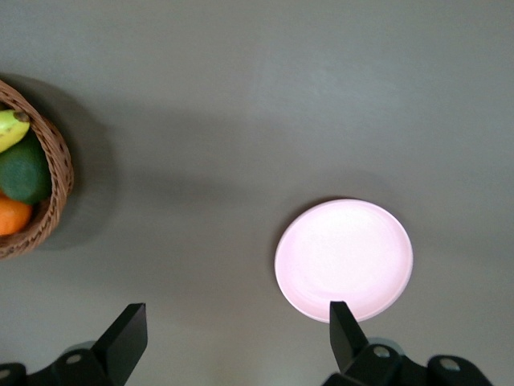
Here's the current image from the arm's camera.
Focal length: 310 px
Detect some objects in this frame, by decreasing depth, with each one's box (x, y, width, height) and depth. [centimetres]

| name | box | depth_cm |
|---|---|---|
| pink plate | [275, 199, 138, 123] | 46.2 |
| orange fruit | [0, 193, 32, 43] | 39.5 |
| brown wicker basket | [0, 80, 74, 180] | 38.9 |
| green avocado | [0, 130, 52, 75] | 36.9 |
| yellow banana | [0, 109, 30, 43] | 33.3 |

